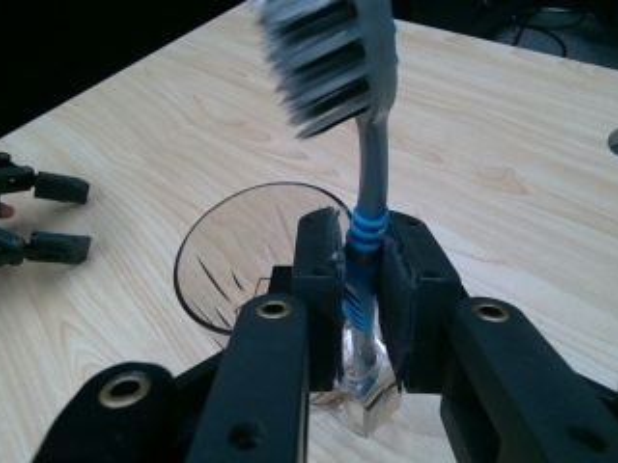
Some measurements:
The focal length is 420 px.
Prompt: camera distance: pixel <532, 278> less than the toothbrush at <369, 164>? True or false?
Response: false

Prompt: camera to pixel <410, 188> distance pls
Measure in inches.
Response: 12.4 inches

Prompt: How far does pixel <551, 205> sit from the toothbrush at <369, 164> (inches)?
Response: 9.6 inches

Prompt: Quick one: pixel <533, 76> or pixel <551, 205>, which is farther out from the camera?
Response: pixel <533, 76>

